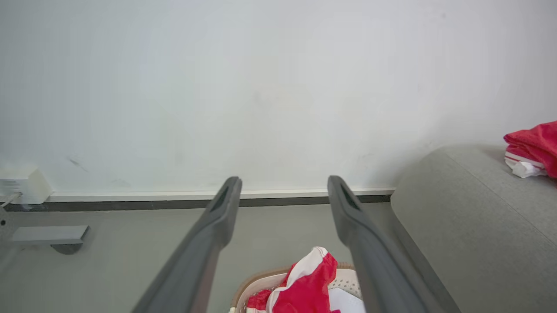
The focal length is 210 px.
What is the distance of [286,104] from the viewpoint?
536 millimetres

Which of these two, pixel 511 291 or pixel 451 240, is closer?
pixel 511 291

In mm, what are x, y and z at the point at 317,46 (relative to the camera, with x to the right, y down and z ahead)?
(85, -265, 467)

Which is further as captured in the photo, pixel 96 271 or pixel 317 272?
pixel 96 271

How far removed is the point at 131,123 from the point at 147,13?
245mm

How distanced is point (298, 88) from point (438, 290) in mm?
595

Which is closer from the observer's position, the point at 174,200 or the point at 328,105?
the point at 328,105

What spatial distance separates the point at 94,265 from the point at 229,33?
64.7 centimetres

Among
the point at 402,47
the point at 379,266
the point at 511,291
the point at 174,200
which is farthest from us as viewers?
the point at 174,200

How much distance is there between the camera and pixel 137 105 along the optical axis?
1.591 ft

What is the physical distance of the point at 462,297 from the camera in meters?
0.43

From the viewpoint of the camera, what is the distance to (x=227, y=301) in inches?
19.41

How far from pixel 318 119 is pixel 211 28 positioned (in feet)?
1.07

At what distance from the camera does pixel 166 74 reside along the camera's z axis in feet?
1.50

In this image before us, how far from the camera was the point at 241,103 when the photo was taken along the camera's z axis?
1.701ft

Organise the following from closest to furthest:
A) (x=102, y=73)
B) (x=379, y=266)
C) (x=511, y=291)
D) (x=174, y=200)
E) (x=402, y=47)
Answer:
(x=379, y=266) → (x=511, y=291) → (x=102, y=73) → (x=402, y=47) → (x=174, y=200)

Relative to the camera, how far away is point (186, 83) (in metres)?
0.47

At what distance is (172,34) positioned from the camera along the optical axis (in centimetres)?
41.4

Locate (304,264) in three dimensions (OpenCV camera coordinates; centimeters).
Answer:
(5.1, 19.2, 41.0)

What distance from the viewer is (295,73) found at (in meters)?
0.49

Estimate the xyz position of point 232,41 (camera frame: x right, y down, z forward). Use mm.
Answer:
(-96, -259, 438)

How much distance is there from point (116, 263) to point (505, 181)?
92.0 centimetres

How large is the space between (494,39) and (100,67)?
936mm
